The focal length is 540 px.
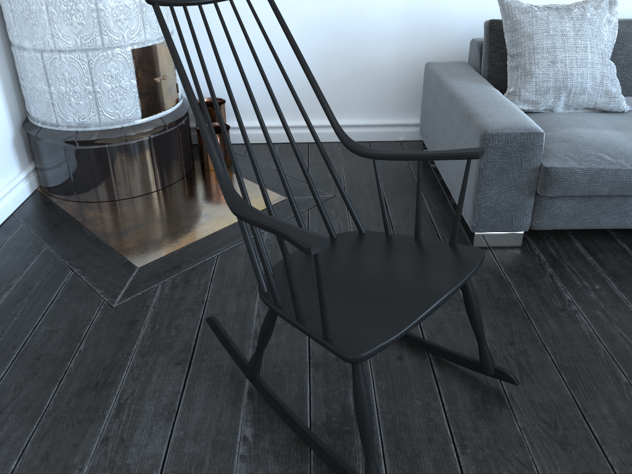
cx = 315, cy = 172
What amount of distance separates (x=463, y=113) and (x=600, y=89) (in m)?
0.65

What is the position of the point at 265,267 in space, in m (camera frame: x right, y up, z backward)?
(-0.11, -0.21, -1.22)

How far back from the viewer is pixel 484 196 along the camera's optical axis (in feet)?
6.46

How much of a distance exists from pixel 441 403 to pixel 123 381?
0.87 meters

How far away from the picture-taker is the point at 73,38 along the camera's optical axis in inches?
85.8

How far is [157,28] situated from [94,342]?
4.46 ft

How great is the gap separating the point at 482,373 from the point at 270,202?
74 centimetres

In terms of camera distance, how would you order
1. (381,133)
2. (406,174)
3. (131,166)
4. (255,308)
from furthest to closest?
1. (381,133)
2. (406,174)
3. (131,166)
4. (255,308)

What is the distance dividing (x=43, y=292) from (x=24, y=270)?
188mm

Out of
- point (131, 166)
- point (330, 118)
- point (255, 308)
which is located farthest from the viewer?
point (131, 166)

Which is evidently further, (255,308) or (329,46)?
(329,46)

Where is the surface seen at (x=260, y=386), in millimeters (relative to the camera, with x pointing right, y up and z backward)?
(-148, -567, -1440)

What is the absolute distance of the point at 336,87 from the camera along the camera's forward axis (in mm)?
2982

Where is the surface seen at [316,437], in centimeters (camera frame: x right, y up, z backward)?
(0, -63, -128)

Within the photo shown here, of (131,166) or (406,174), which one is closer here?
(131,166)

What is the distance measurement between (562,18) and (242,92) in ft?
5.30

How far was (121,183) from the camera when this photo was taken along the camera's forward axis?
2.45 meters

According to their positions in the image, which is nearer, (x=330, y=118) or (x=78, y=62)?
(x=330, y=118)

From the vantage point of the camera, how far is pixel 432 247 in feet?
4.64

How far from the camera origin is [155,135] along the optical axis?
8.10 feet

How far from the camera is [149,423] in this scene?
138 cm

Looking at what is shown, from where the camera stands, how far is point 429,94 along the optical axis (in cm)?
267

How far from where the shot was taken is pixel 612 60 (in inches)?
98.5
